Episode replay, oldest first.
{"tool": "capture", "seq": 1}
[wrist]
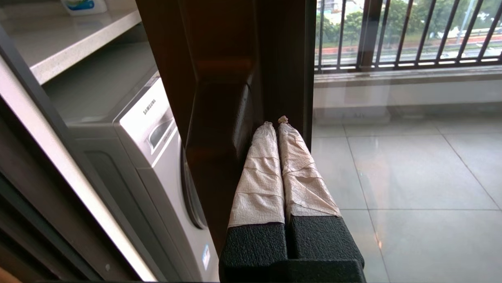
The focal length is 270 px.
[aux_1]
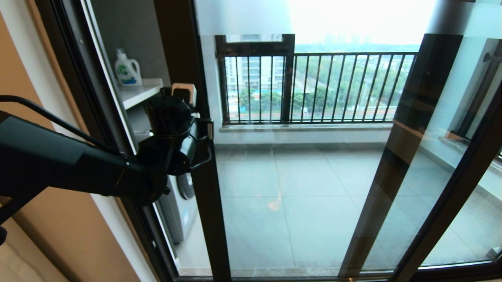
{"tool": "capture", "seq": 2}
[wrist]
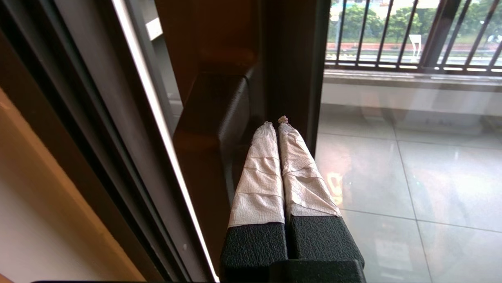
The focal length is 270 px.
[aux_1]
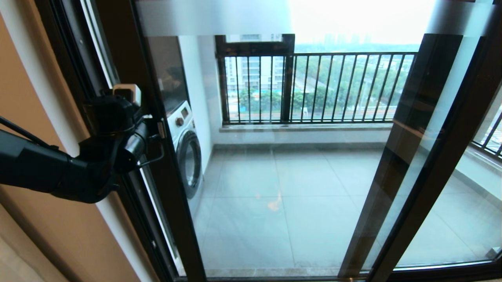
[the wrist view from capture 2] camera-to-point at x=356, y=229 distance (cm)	129.1
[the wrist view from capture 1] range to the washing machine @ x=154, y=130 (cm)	62.6
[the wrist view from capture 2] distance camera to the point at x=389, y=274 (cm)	112.4
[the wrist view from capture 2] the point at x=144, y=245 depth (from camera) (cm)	31.7
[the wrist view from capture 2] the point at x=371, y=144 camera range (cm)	177.2
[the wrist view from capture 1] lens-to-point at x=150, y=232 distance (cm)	74.5
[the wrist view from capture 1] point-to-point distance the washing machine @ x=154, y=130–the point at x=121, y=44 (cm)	45.6
